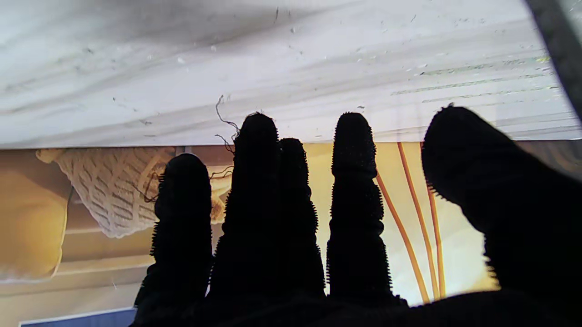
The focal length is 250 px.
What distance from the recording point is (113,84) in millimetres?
214

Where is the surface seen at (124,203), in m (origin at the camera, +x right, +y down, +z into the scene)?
(-0.274, 0.066, 0.410)

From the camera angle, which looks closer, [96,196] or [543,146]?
[96,196]

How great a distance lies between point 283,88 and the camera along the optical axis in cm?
24.7

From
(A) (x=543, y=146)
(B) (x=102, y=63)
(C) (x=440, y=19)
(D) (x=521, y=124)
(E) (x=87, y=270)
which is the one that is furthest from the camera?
(A) (x=543, y=146)

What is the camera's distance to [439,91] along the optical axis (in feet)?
0.923

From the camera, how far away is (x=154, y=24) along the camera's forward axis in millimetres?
146

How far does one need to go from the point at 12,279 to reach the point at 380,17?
1.848 feet

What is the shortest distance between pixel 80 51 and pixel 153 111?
4.66 inches

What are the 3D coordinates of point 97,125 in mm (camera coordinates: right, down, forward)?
(-246, -48, 315)

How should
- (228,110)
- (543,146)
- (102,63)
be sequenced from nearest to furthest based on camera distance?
(102,63) < (228,110) < (543,146)

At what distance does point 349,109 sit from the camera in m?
0.322

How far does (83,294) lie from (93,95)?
1.042 ft

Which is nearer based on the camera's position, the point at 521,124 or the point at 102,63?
the point at 102,63

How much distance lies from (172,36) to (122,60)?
0.052m

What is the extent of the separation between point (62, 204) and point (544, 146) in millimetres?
1134

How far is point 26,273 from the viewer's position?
1.168ft

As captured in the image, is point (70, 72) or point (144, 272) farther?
point (144, 272)

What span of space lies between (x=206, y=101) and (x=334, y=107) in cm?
15.3

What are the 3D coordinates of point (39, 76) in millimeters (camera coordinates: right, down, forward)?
(-198, -69, 193)

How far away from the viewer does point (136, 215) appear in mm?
407

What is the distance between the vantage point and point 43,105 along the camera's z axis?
0.801ft

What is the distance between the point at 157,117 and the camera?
304mm
